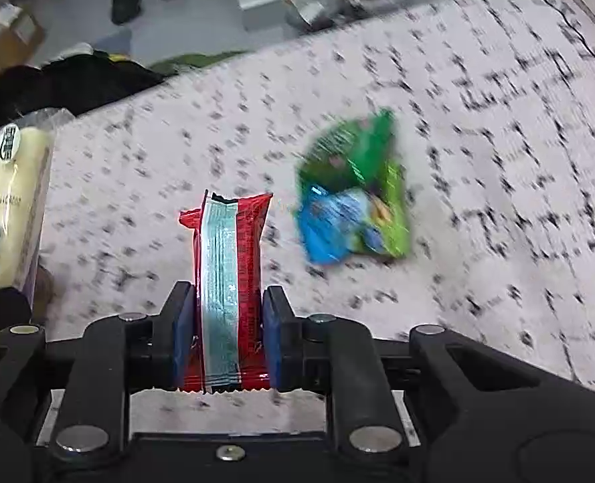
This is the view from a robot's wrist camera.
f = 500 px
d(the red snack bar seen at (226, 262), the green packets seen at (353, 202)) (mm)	117
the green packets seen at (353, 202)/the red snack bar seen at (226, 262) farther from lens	green packets
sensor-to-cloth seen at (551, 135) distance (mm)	248
